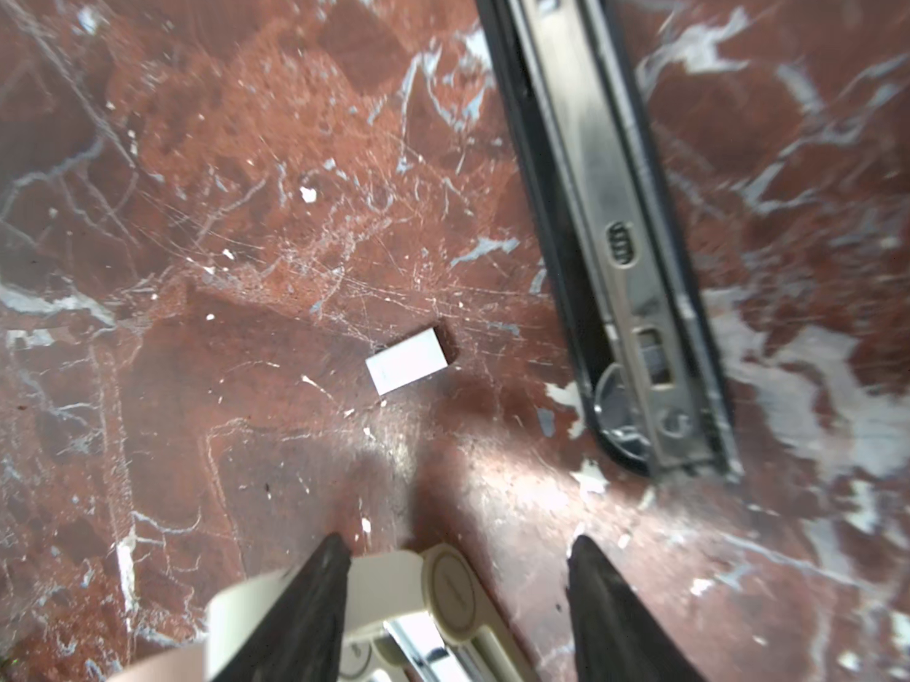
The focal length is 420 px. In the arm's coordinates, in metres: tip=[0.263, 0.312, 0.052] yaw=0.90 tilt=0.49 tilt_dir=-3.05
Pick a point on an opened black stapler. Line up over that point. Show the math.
Opened black stapler: at (591, 201)
Where the gripper would land: (495, 465)
Error right in the image ≈ 0.028 m
Error up in the image ≈ 0.074 m
Image right, in the arm's axes = (cos(yaw), sin(yaw)) = (cos(0.90), sin(0.90)) = (0.622, 0.783)
Image up, in the arm's axes = (-sin(yaw), cos(yaw)) = (-0.783, 0.622)
Move = error right * image right + error up * image up = 0.028 * (0.622, 0.783) + 0.074 * (-0.783, 0.622) = (-0.041, 0.068) m
Goal = tip + move = (0.263, 0.312) + (-0.041, 0.068) = (0.222, 0.380) m
Distance to move = sqrt((-0.041)^2 + 0.068^2) = 0.079 m
Lined up to begin with (within 0.02 m)? 0.079 >= 0.02, so no
